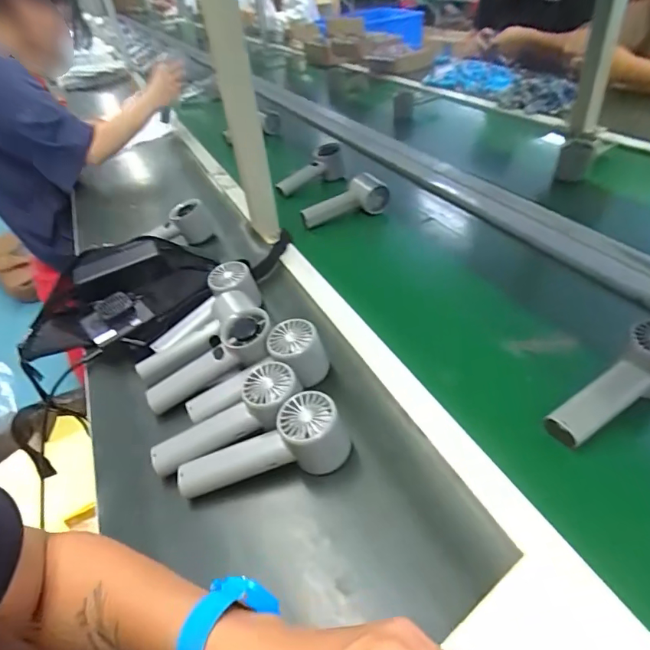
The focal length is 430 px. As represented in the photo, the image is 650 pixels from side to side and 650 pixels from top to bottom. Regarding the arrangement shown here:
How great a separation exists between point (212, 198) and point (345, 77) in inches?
39.82

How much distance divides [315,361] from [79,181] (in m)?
0.998

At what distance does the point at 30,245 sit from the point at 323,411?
47.89 inches

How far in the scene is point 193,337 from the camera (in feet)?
1.682

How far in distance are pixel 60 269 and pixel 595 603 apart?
4.575 ft

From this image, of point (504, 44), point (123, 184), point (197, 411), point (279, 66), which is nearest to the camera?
point (197, 411)

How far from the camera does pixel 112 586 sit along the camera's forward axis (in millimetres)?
261

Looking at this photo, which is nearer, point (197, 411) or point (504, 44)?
point (197, 411)

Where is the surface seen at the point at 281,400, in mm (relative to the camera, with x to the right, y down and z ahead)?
(-41, 71, 397)

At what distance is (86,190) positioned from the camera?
1.137m

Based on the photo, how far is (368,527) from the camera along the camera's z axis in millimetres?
360

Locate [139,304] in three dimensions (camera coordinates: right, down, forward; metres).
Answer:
(-0.255, -0.028, 0.588)

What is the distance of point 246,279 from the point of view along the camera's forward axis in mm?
557

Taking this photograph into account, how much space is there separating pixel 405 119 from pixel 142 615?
4.197 feet

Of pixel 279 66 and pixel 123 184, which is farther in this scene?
pixel 279 66

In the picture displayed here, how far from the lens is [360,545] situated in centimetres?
35.0

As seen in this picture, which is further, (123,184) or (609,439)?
(123,184)

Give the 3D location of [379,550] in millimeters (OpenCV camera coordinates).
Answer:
(44, 182, 344)

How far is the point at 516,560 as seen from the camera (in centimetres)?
31.4

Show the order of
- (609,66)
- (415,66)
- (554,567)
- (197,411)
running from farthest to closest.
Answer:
(415,66) > (609,66) > (197,411) > (554,567)

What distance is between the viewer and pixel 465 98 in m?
1.179

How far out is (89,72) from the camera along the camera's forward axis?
6.620 feet

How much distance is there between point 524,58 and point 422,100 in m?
0.461
